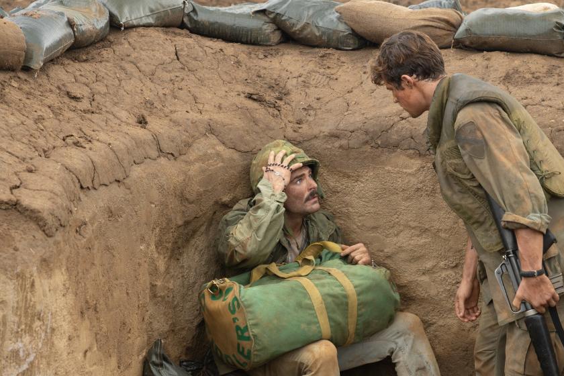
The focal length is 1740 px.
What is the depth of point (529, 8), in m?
10.625
